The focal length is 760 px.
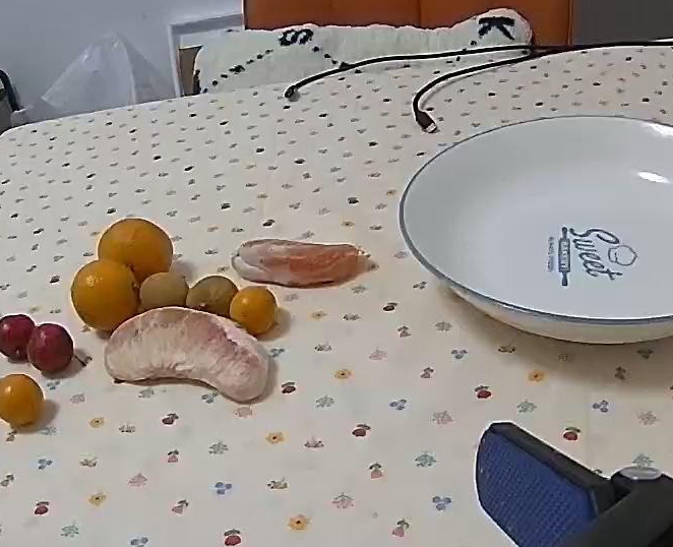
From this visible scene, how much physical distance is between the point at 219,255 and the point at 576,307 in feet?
0.710

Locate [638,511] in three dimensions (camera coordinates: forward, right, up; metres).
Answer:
(0.083, 0.037, -0.028)

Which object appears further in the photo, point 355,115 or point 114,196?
point 355,115

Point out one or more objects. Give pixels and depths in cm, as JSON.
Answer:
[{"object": "large pomelo segment", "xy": [191, 353], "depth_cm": 36.1}, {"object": "empty white bowl", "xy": [596, 224], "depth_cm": 41.7}, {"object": "smaller peeled segment", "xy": [299, 262], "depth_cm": 41.2}]

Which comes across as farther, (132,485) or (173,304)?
(173,304)

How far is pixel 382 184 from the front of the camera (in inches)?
19.90

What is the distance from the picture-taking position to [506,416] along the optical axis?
1.039 feet

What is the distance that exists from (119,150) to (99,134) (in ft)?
0.188

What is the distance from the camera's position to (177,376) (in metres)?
0.363

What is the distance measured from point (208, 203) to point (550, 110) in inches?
10.63

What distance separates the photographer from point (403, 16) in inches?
41.34

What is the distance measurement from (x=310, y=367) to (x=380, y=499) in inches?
3.56

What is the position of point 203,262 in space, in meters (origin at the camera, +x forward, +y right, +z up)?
(0.457, -0.080, 0.006)

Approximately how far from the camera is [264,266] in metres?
0.418

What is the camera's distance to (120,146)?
641mm

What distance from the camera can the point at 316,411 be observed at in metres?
0.337

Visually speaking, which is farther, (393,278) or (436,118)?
(436,118)

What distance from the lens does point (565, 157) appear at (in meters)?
0.452
